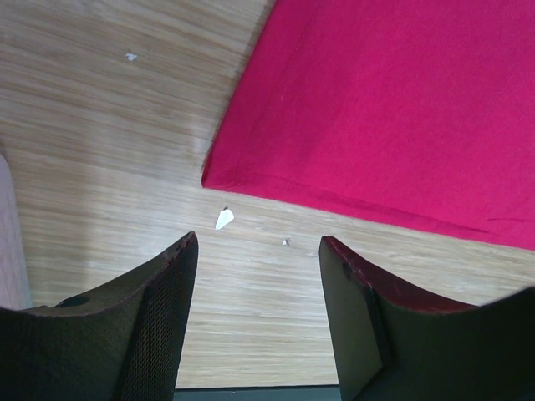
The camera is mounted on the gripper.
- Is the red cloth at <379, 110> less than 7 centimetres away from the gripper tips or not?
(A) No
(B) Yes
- (A)
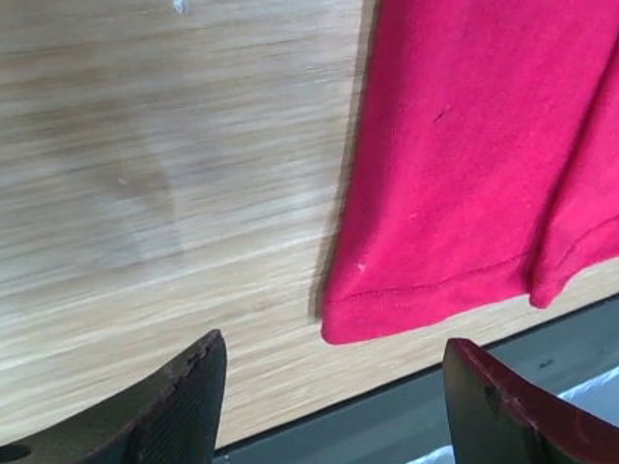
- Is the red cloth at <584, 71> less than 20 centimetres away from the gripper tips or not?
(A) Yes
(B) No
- (A)
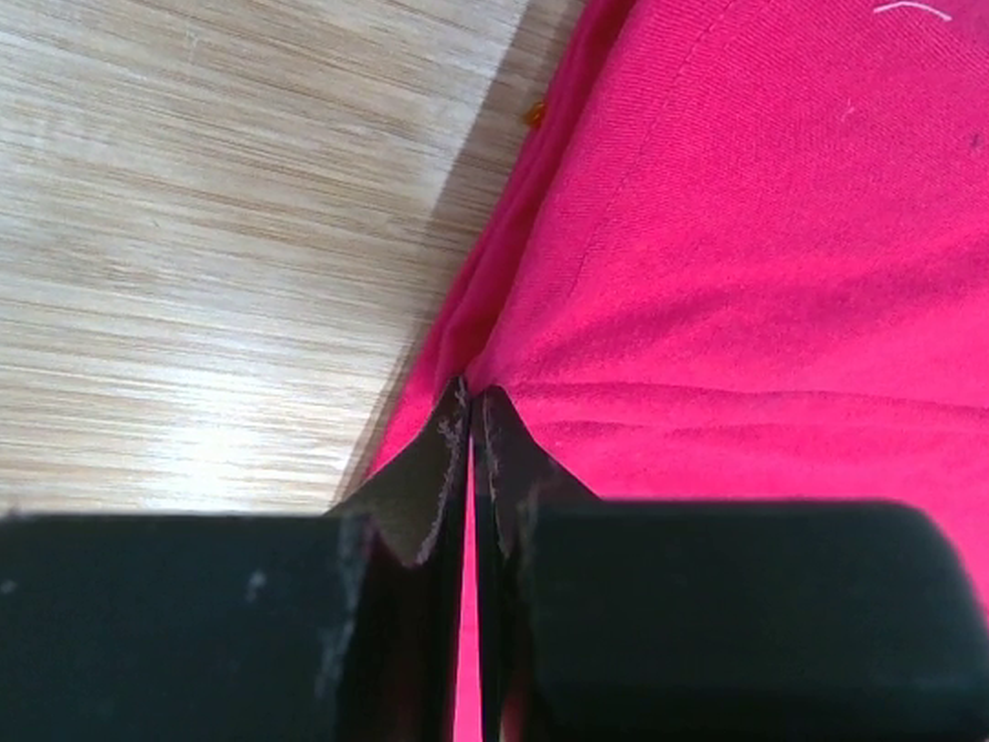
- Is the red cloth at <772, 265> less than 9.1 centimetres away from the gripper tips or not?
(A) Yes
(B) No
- (A)
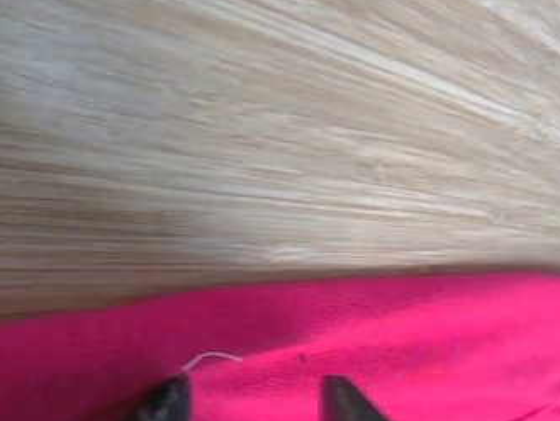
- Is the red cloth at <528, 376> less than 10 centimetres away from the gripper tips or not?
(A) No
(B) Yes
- (A)
